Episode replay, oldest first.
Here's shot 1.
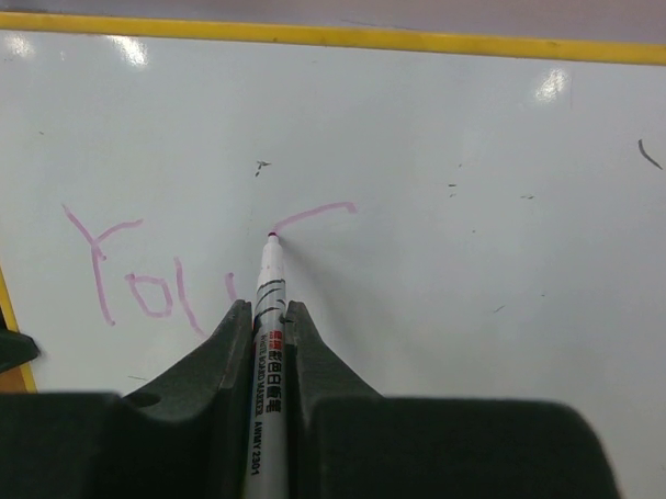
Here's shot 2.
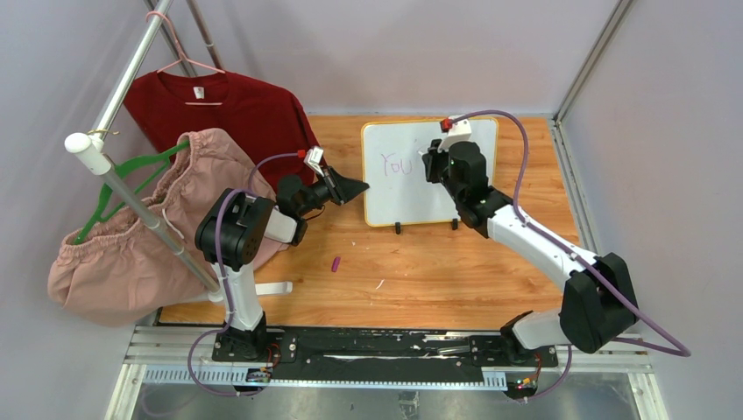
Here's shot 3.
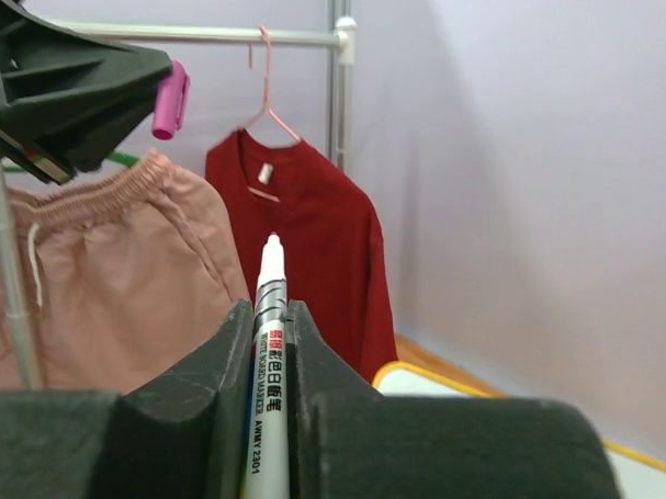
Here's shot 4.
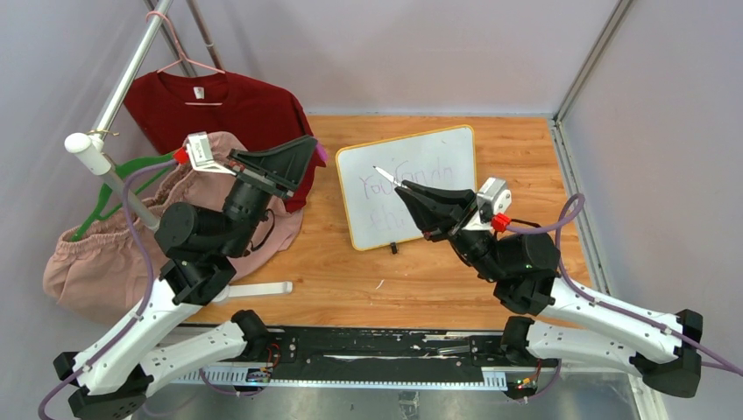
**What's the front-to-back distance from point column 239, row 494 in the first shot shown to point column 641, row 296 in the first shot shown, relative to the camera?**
4.2 in

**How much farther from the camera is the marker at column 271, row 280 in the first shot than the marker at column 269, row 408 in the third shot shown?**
2.2 in

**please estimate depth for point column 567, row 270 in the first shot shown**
7.5 in

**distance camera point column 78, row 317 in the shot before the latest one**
20.1 in

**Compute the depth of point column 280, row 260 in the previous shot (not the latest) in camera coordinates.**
6.7 in

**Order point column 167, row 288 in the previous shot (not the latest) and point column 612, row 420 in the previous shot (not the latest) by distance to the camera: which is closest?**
point column 167, row 288 in the previous shot (not the latest)

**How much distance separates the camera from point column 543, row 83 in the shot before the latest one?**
26.5 in

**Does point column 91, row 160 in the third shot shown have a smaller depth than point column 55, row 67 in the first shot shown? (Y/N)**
N

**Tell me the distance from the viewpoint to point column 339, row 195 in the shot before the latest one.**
21.3 in

